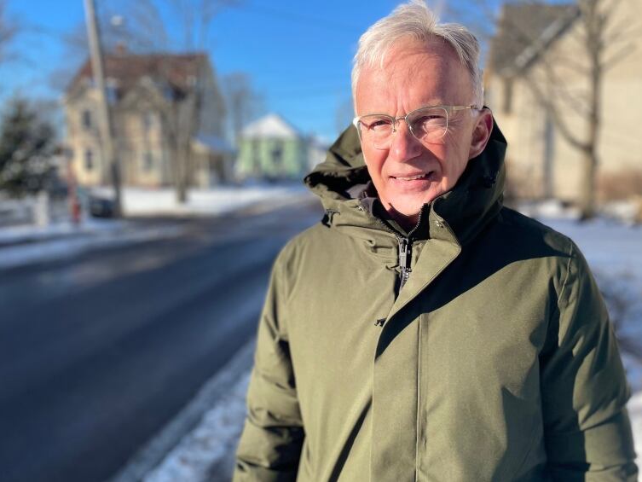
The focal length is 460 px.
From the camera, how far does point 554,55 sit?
16.4 m

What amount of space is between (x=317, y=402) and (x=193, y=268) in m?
8.50

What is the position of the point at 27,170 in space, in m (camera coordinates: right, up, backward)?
(-11.73, 2.83, -18.47)

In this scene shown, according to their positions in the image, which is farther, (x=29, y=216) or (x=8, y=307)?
(x=29, y=216)

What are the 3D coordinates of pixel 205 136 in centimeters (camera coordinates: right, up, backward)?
(-1054, 945, -4206)

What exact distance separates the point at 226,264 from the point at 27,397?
19.3 feet

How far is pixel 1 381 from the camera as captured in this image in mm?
4375

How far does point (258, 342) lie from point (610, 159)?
2166 cm

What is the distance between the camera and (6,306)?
6.84 m

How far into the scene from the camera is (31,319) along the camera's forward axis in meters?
6.24

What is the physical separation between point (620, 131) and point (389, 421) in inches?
874

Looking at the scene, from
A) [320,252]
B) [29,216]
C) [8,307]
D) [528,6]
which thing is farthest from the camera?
[29,216]

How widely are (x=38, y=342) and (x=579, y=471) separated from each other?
19.0 feet

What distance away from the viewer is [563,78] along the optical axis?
1965 cm

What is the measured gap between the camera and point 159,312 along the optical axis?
6489mm

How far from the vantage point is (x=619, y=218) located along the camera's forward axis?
13.4 meters

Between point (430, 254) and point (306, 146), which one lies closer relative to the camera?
point (430, 254)

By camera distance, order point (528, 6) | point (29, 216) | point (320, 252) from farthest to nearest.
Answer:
1. point (29, 216)
2. point (528, 6)
3. point (320, 252)

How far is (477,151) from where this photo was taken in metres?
1.29

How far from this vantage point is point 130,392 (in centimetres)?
413

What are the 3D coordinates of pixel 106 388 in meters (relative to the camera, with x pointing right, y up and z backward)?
(-1.96, -1.34, -4.21)

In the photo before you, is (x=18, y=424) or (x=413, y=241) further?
(x=18, y=424)

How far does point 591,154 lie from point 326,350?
14.6m
